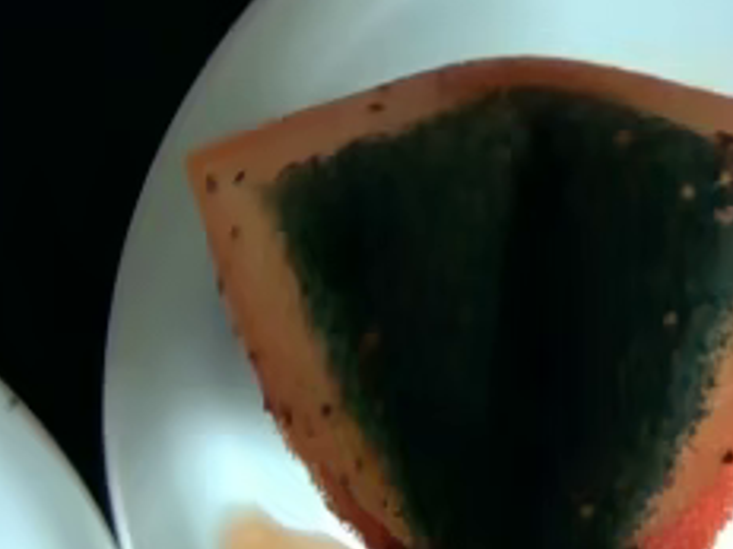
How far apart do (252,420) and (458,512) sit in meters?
0.12

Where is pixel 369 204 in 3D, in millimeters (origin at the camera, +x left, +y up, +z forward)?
(-1, 6, 83)

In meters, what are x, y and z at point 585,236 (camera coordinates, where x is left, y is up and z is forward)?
(-0.017, 0.003, 0.080)

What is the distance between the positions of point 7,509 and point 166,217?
53mm

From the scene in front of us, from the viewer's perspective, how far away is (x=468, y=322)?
7.9 centimetres

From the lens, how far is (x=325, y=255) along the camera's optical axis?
83 millimetres

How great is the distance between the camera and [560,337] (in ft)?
0.26

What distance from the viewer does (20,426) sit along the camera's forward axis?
17.9 centimetres

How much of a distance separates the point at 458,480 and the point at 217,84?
0.398 feet

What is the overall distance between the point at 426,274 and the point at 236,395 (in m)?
0.11

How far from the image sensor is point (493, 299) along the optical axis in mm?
79

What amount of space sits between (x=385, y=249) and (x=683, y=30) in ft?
0.45

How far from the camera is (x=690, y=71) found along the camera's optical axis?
0.20 m

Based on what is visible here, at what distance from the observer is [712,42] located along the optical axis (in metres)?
0.20

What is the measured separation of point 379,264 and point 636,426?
0.076ft

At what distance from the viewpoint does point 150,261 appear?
0.603 feet

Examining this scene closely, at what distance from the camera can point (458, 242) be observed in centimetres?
8.1

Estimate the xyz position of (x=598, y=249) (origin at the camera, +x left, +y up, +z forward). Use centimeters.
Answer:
(-1.8, 0.2, 8.0)
